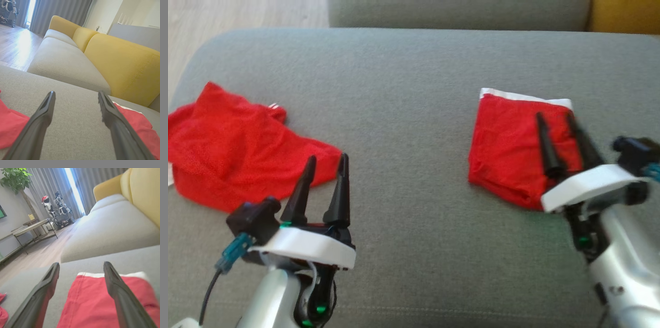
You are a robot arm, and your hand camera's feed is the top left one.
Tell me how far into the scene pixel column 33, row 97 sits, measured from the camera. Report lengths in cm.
about 29.6 cm
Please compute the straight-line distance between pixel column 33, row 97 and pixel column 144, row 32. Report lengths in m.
about 1.293 m
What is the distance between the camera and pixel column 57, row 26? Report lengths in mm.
about 2680 mm
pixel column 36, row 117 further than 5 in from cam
no
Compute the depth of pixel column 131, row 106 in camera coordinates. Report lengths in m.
about 0.539 m
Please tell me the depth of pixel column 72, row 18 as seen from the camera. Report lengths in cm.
about 340.1 cm
